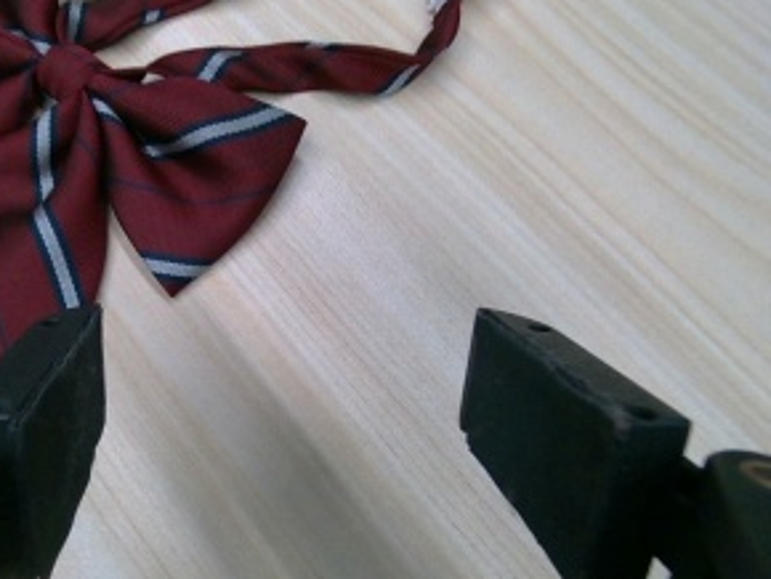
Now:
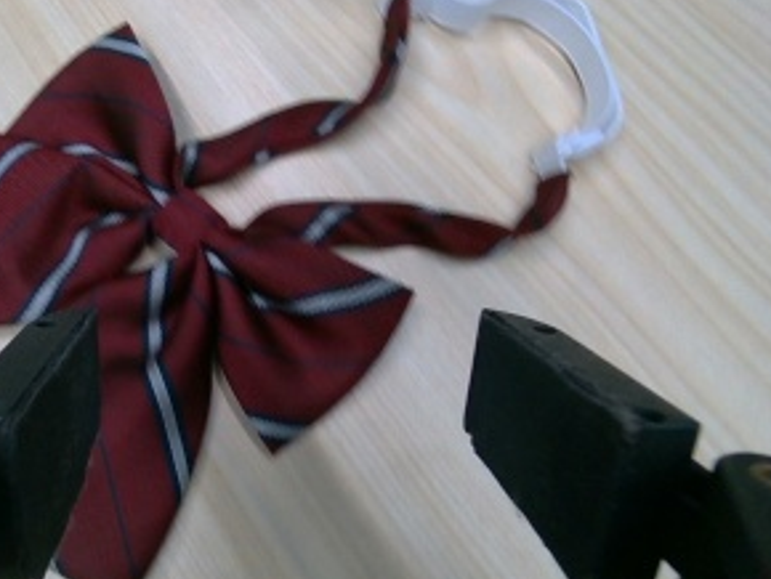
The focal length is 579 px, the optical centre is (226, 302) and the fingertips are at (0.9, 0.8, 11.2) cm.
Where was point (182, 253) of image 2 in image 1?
[65, 99]
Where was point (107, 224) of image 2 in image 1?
out of view
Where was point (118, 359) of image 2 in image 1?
[7, 211]
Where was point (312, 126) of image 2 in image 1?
out of view
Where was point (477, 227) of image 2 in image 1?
[370, 59]
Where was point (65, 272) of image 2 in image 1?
out of view
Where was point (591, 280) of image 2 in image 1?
[494, 109]
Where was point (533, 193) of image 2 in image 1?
[428, 29]
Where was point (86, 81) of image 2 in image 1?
out of view
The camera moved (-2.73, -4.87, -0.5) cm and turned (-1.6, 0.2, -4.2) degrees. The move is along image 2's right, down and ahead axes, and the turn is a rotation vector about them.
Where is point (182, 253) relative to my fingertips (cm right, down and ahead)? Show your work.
Match in image 1: (65, 99)
Lens distortion: small
Without the rotation = (65, 99) rotated by (1.6, -0.2, 4.2) degrees = (77, 69)
Parallax in y = 69 − 253 = -184 px
Pixels from centre = 69 − 302 = -233 px
Depth = (focal length × move down − pixels from centre × move ahead) / parallax = (579 × (-4.87) − (-233) × (-0.5)) / (-184) = (-2819.73 − 116.5) / (-184) = -2936.23 / (-184) = 16.0 cm
Right of the camera = (x − centre x) × depth / focal length = (182 − 226) × 16.0 / 579 = -1.2 cm
Down from the camera = (y − centre y) × depth / focal length = (253 − 302) × 16.0 / 579 = -1.4 cm
Offset = (right, down, depth) − fingertips = (-1.2, -1.4, 16.0) − (0.9, 0.8, 11.2) = (-2.1, -2.2, 4.8) cm
Would closing now pinch that exact spot? no
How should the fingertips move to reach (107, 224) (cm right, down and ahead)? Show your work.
Match in image 1: out of view, so can't triangulate
Estimated depth ≈ 16.7 cm
Right of the camera = (x − centre x) × depth / focal length = (107 − 226) × 16.7 / 579 = -3.4 cm
Down from the camera = (y − centre y) × depth / focal length = (224 − 302) × 16.7 / 579 = -2.2 cm
Offset = (right, down, depth) − fingertips = (-3.4, -2.2, 16.7) − (0.9, 0.8, 11.2) = (-4.3, -3.0, 5.5) cm
Would closing now pinch that exact spot? no
